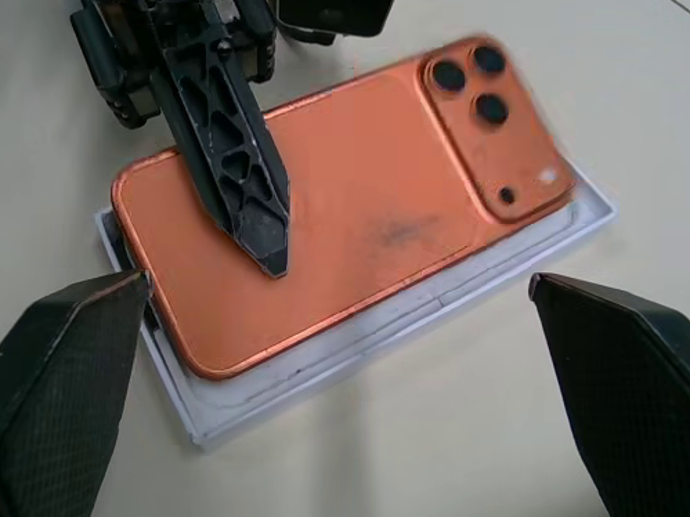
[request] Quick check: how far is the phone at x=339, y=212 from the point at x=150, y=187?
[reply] 6.4 centimetres
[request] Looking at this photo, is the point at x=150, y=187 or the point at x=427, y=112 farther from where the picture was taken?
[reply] The point at x=427, y=112, it's more distant.
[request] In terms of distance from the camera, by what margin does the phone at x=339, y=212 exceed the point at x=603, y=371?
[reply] It's 10.7 centimetres deeper.
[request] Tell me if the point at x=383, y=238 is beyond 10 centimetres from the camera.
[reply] Yes.
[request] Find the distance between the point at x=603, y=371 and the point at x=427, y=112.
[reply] roughly 14.8 centimetres
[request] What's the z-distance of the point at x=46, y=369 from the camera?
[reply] Roughly 6.0 centimetres from the viewpoint.
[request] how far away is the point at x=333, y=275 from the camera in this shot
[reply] Roughly 18.0 centimetres.
